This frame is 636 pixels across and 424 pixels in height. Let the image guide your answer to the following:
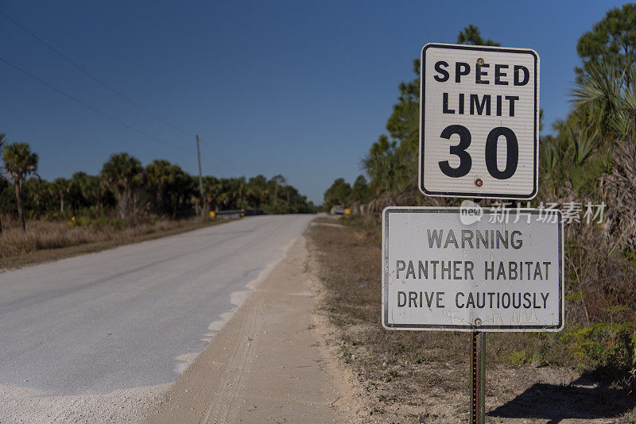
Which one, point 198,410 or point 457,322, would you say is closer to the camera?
point 457,322

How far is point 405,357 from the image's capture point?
4961 millimetres

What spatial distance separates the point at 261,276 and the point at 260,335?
5.05m

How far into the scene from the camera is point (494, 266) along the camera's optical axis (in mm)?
2568

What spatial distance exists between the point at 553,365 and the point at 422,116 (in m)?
3.22

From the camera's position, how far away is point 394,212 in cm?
261

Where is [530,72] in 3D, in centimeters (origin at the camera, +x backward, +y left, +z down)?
(-265, -117, -77)

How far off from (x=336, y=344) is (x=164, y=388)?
206 centimetres

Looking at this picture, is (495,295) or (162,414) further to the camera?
(162,414)

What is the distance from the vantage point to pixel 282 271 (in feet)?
39.4

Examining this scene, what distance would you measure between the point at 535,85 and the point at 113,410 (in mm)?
3833

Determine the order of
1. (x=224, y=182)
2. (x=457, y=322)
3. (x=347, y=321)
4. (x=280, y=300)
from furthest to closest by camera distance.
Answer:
(x=224, y=182)
(x=280, y=300)
(x=347, y=321)
(x=457, y=322)

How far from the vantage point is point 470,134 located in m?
2.63

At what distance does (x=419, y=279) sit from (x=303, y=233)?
22962 mm

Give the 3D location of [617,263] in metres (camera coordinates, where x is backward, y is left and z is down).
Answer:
(-6.47, -4.01, 0.69)

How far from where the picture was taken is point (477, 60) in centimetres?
264

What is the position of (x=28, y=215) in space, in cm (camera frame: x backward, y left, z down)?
(-3547, 2127, 26)

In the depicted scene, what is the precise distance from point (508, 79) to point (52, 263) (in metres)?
13.8

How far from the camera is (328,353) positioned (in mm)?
5379

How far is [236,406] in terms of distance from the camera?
155 inches

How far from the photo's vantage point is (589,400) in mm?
3766

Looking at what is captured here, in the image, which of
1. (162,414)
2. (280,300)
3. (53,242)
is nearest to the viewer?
(162,414)

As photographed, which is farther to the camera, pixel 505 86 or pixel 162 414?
pixel 162 414
